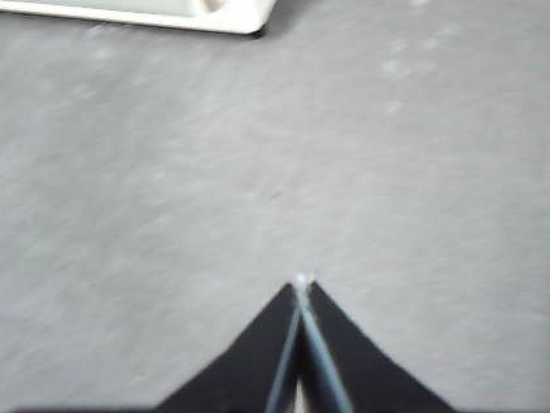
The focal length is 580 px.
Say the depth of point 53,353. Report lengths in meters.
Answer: It's 0.432 meters away.
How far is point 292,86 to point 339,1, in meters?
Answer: About 0.119 meters.
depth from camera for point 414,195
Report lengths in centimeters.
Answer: Somewhere near 44.5 centimeters.
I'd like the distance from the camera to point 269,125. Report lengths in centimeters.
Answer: Depth: 51.0 centimeters.
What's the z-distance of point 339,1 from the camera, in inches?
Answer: Somewhere near 22.8 inches.
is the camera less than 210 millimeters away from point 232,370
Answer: yep
